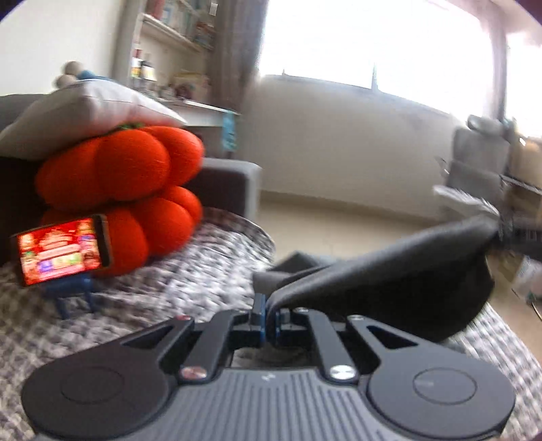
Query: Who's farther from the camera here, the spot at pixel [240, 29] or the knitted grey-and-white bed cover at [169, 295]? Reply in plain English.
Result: Between the spot at pixel [240, 29] and the knitted grey-and-white bed cover at [169, 295], the one lying at greater depth is the spot at pixel [240, 29].
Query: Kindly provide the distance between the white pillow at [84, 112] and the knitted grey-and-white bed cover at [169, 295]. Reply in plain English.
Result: The distance separating the white pillow at [84, 112] and the knitted grey-and-white bed cover at [169, 295] is roughly 328 mm.
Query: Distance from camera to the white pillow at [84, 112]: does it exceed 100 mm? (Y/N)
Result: Y
